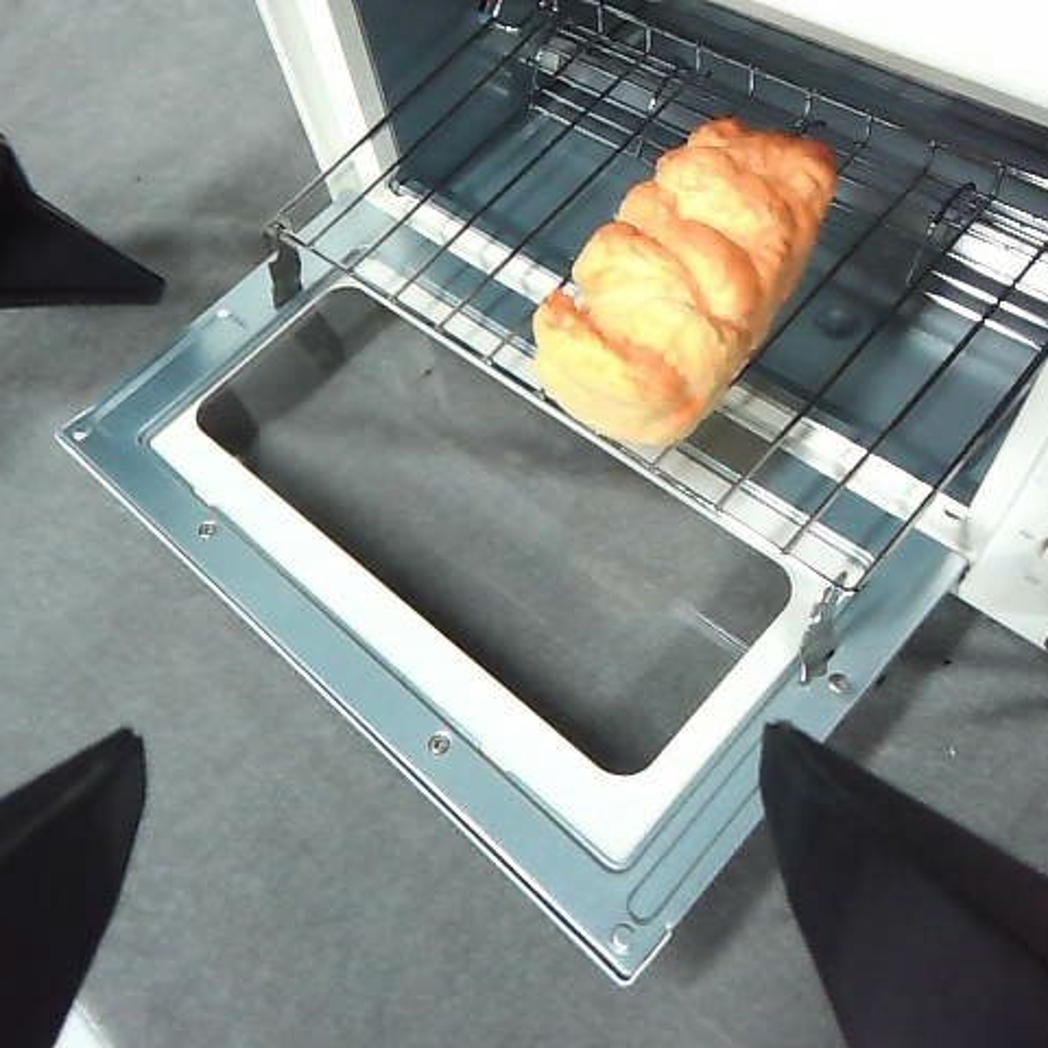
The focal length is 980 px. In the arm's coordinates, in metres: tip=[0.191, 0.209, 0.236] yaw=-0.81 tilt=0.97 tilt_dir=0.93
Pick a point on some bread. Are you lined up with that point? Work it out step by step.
Bread: at (684, 282)
Going straight down, the gripper lands at: (609, 1006)
Gap right in the image ~ 0.045 m
Gap up in the image ~ 0.162 m
Image right, in the arm's axes = (cos(yaw), sin(yaw)) = (cos(-0.81), sin(-0.81)) = (0.689, -0.724)
Image up, in the arm's axes = (-sin(yaw), cos(yaw)) = (0.724, 0.689)
Move = gap right * image right + gap up * image up = 0.045 * (0.689, -0.724) + 0.162 * (0.724, 0.689) = (0.148, 0.079) m
Target = tip + move = (0.191, 0.209) + (0.148, 0.079) = (0.339, 0.288) m
Distance to move = sqrt(0.148**2 + 0.079**2) = 0.168 m
Lined up (within 0.02 m)? 0.168 >= 0.02, so no
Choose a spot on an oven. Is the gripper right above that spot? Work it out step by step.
Oven: at (557, 616)
Going straight down, the gripper lands at: (609, 1006)
Gap right in the image ~ -0.007 m
Gap up in the image ~ 0.129 m
Image right, in the arm's axes = (cos(yaw), sin(yaw)) = (cos(-0.81), sin(-0.81)) = (0.689, -0.724)
Image up, in the arm's axes = (-sin(yaw), cos(yaw)) = (0.724, 0.689)
Move = gap right * image right + gap up * image up = -0.007 * (0.689, -0.724) + 0.129 * (0.724, 0.689) = (0.089, 0.094) m
Target = tip + move = (0.191, 0.209) + (0.089, 0.094) = (0.280, 0.303) m
Distance to move = sqrt(0.089**2 + 0.094**2) = 0.129 m
Lined up (within 0.02 m)? 0.129 >= 0.02, so no
